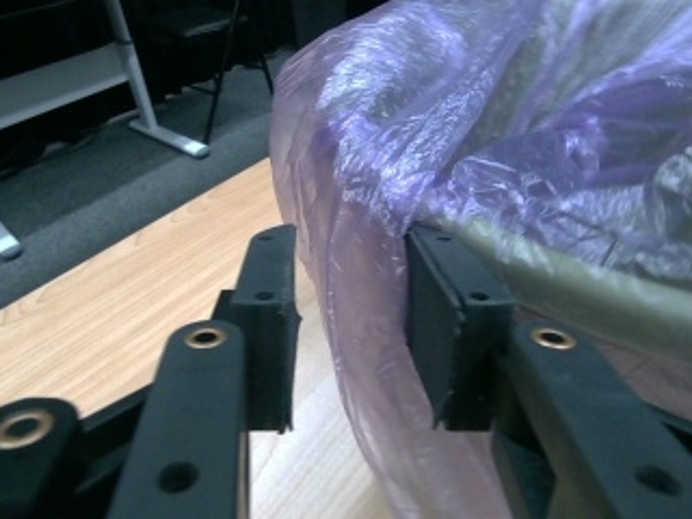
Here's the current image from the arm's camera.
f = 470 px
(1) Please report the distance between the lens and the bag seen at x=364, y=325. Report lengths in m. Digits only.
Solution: 0.132
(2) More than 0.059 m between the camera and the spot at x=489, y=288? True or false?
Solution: True
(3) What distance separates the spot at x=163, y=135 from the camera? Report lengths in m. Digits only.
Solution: 1.910
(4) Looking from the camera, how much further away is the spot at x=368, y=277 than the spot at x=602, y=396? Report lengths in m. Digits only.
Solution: 0.060
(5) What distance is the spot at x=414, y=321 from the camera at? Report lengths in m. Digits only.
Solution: 0.104
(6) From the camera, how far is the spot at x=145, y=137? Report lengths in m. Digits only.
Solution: 1.972
